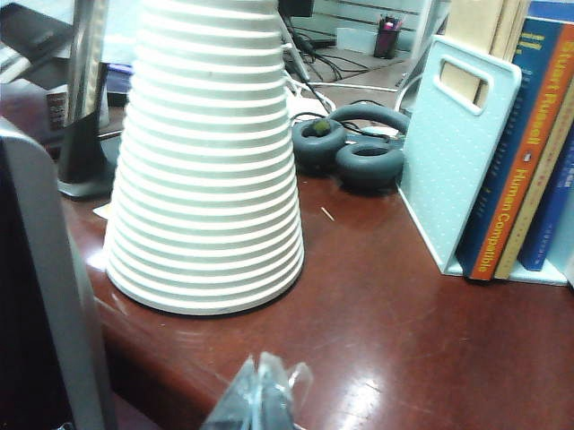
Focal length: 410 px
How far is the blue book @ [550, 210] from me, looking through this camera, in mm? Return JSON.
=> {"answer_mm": 364}
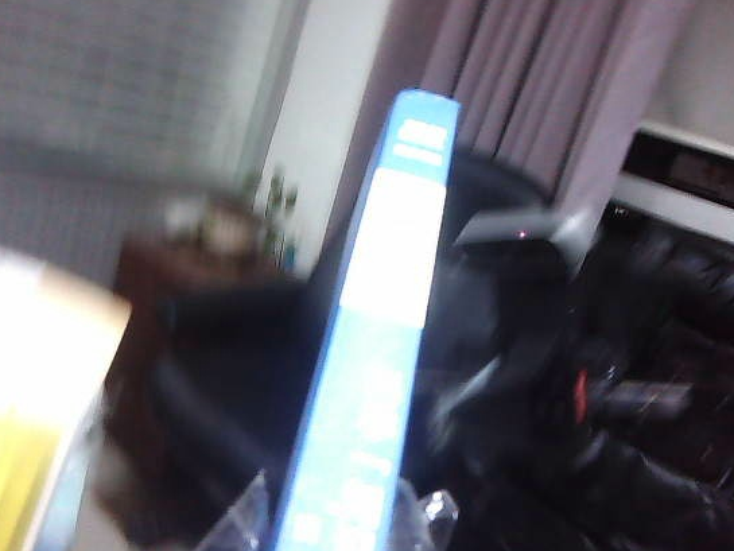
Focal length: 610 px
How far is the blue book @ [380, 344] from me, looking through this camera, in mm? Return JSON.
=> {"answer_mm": 95}
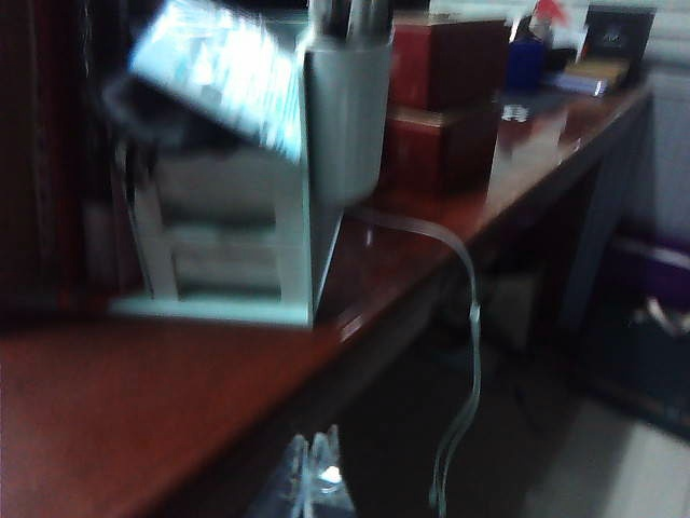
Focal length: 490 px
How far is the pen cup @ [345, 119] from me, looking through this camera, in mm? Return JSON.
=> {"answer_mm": 291}
